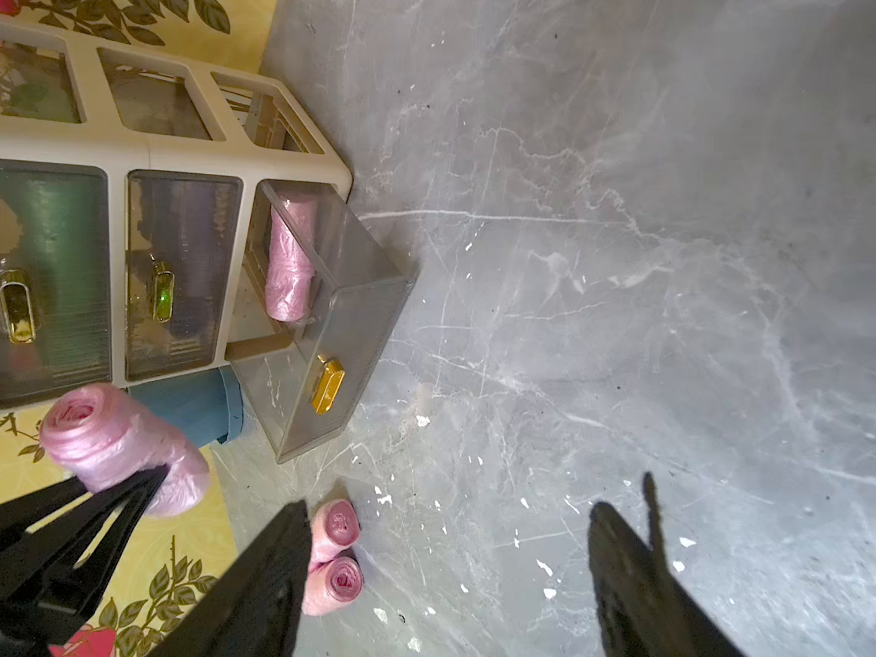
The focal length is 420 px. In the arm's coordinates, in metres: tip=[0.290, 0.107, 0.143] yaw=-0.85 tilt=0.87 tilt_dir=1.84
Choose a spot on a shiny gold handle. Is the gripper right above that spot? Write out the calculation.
Shiny gold handle: at (328, 389)
Going straight down, the gripper lands at: (664, 380)
Error right in the picture ≈ -0.212 m
Error up in the picture ≈ -0.048 m
Picture right, in the arm's axes = (cos(yaw), sin(yaw)) = (cos(-0.85), sin(-0.85)) = (0.660, -0.751)
Picture up, in the arm's axes = (-sin(yaw), cos(yaw)) = (0.751, 0.660)
Move = error right × picture right + error up × picture up = -0.212 × (0.660, -0.751) + (-0.048) × (0.751, 0.660) = (-0.176, 0.128) m
New position = tip + move = (0.290, 0.107) + (-0.176, 0.128) = (0.114, 0.235) m
Length of the move = √((-0.176)² + 0.128²) = 0.218 m
Lined up (within 0.02 m)? 0.218 ≥ 0.02, so no
